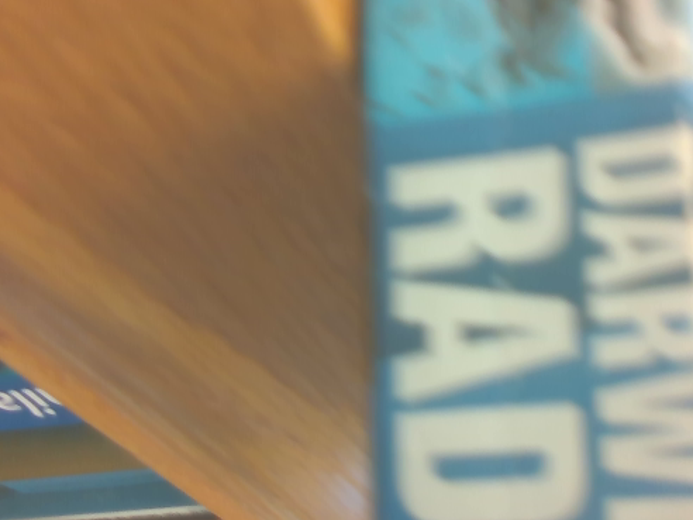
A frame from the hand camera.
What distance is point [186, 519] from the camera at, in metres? 0.31m
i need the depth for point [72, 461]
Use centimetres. 33cm
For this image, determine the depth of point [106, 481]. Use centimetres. 33cm
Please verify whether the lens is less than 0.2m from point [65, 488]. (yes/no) No
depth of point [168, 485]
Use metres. 0.32m
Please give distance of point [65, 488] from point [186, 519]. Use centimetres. 6cm
